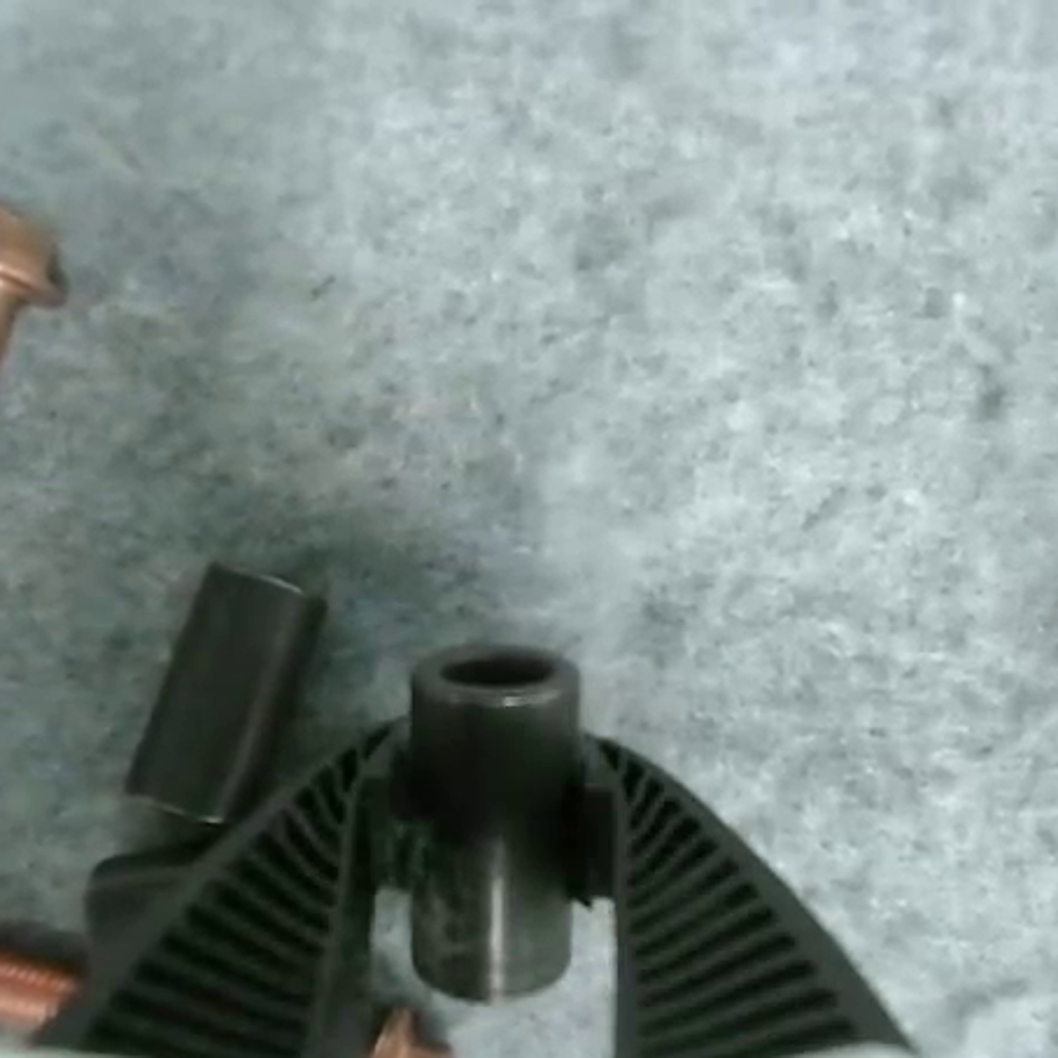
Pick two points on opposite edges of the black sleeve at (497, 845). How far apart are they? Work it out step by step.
True size ~ 3.9 cm
Endpoints: (497, 646), (497, 1000)
Size in the image = 1000 - 646 = 354 px
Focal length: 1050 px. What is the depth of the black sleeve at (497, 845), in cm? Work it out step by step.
Depth = focal length * true size / size in the image = 1050 * 3.9 / 354 = 11.6 cm
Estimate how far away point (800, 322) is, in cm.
16.2
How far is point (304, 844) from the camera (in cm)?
10.6
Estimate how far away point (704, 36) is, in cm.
17.3
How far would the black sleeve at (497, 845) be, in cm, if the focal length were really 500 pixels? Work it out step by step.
Depth = focal length * true size / size in the image = 500 * 3.9 / 354 = 5.5 cm
